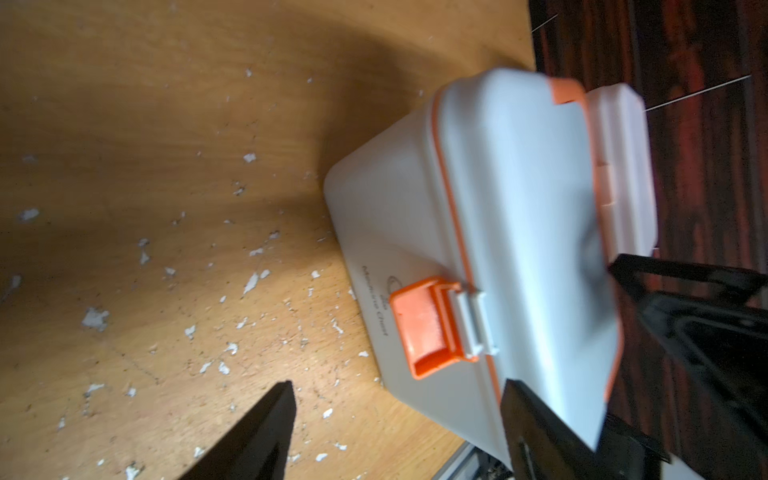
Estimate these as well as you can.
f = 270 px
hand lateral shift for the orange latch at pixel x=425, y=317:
Right: 1.7 cm.
